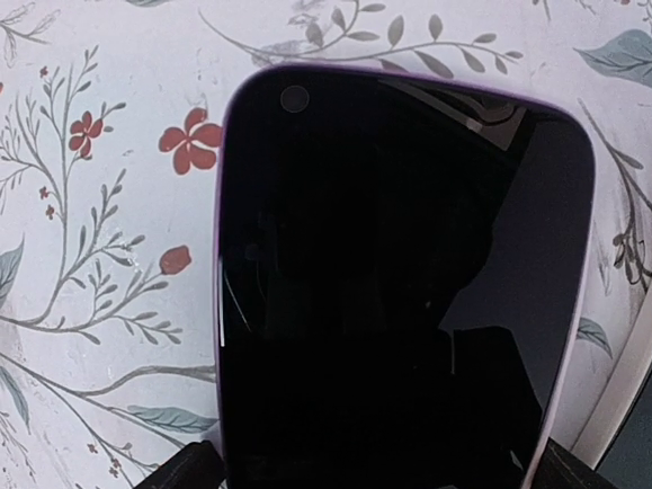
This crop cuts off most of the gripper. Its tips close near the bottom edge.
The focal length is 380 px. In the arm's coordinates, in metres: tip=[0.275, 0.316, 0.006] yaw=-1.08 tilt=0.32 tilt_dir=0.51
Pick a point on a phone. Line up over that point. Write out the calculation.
Phone: pixel (403, 216)
Spot straight below the gripper: (367, 464)
Error right in the picture ≈ 0.009 m
Error up in the picture ≈ 0.064 m
Picture right, in the arm's axes = (cos(yaw), sin(yaw)) = (cos(-1.08), sin(-1.08)) = (0.471, -0.882)
Picture up, in the arm's axes = (-sin(yaw), cos(yaw)) = (0.882, 0.471)
Move = error right × picture right + error up × picture up = 0.009 × (0.471, -0.882) + 0.064 × (0.882, 0.471) = (0.061, 0.022) m
New position = tip + move = (0.275, 0.316) + (0.061, 0.022) = (0.336, 0.338) m
Distance to move = √(0.061² + 0.022²) = 0.065 m
Lined up before the move (within 0.02 m)? 0.065 ≥ 0.02, so no
